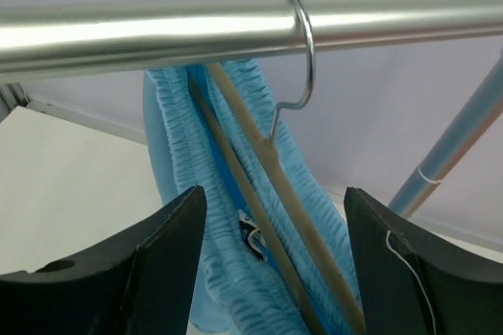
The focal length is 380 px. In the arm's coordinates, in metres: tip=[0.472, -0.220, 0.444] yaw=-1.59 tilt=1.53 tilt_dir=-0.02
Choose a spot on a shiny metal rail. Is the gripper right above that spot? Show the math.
Shiny metal rail: pixel (165, 28)
Spot straight below the gripper: (251, 272)
Gap right in the picture ≈ -0.043 m
Gap up in the picture ≈ 0.012 m
Picture right, in the arm's axes = (cos(yaw), sin(yaw)) = (cos(-1.59), sin(-1.59)) = (-0.019, -1.000)
Picture up, in the arm's axes = (-sin(yaw), cos(yaw)) = (1.000, -0.019)
Move = gap right × picture right + gap up × picture up = -0.043 × (-0.019, -1.000) + 0.012 × (1.000, -0.019) = (0.013, 0.043) m
Goal = tip + move = (0.472, -0.220) + (0.013, 0.043) = (0.485, -0.177) m
Length of the move = √(0.013² + 0.043²) = 0.045 m
Lined up (within 0.02 m)? 0.045 ≥ 0.02, so no
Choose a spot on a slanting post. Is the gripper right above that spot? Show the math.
Slanting post: pixel (473, 133)
Spot straight below the gripper: (251, 272)
Gap right in the picture ≈ 0.128 m
Gap up in the picture ≈ 0.077 m
Picture right, in the arm's axes = (cos(yaw), sin(yaw)) = (cos(-1.59), sin(-1.59)) = (-0.019, -1.000)
Picture up, in the arm's axes = (-sin(yaw), cos(yaw)) = (1.000, -0.019)
Move = gap right × picture right + gap up × picture up = 0.128 × (-0.019, -1.000) + 0.077 × (1.000, -0.019) = (0.075, -0.129) m
Goal = tip + move = (0.472, -0.220) + (0.075, -0.129) = (0.547, -0.349) m
Length of the move = √(0.075² + (-0.129)²) = 0.149 m
Lined up (within 0.02 m)? 0.149 ≥ 0.02, so no
